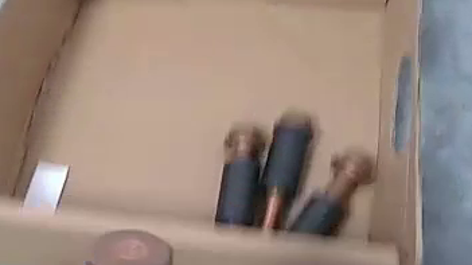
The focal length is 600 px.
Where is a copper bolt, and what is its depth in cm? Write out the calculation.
Location: (352, 167)
Opposite edges: (345, 202), (357, 149)
Size in pixels = √((357 − 345)² + (202 − 149)²) = 54 px
Actual size ≈ 2.6 cm
Depth = focal length × actual size ÷ size in pixels = 600 × 2.6 ÷ 54 = 28.9 cm
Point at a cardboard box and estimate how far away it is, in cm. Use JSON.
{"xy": [162, 22], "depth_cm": 36.5}
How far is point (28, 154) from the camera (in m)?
0.331
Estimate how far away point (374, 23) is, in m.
0.342
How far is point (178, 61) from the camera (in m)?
0.350
